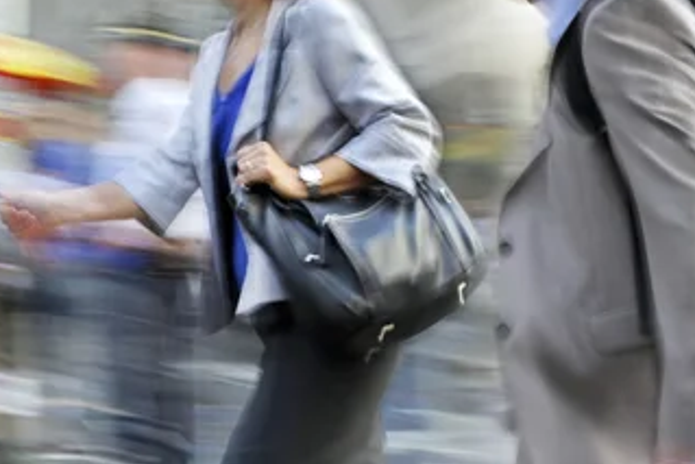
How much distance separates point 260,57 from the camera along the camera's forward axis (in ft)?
12.4

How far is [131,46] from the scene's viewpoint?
6.75 meters

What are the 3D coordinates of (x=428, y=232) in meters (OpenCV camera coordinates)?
(0.14, 0.00, 3.75)

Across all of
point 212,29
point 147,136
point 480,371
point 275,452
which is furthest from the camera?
point 212,29

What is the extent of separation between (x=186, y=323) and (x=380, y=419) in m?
2.66

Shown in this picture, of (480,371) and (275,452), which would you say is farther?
(480,371)

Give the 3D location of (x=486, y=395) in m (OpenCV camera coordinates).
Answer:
(0.53, 0.62, 8.08)

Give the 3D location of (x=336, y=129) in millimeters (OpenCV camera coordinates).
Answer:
(-19, -180, 3780)

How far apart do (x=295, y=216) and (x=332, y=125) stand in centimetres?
21

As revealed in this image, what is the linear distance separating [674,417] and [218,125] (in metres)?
1.26

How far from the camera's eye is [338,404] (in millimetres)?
3722

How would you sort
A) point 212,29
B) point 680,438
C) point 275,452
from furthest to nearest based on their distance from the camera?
point 212,29, point 275,452, point 680,438

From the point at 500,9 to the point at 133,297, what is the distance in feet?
28.8

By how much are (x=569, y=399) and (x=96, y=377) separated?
430 cm

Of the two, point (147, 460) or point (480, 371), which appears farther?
point (480, 371)

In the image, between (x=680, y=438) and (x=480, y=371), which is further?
(x=480, y=371)

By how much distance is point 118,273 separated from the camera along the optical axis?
260 inches

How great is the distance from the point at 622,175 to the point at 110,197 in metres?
1.40

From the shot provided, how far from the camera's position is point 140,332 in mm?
6563

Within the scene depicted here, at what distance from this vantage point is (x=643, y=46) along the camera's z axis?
2912mm

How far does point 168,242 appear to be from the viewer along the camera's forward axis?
6410mm

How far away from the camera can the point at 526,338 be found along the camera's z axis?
3049mm

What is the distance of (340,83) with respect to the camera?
3742 mm
